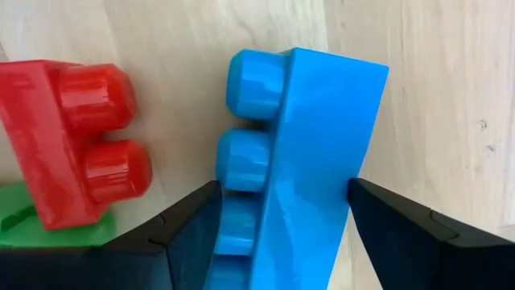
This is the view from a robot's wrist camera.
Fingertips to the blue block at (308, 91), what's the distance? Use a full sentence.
From the end effector fingertips to the blue block at (308, 91) it is 42mm.
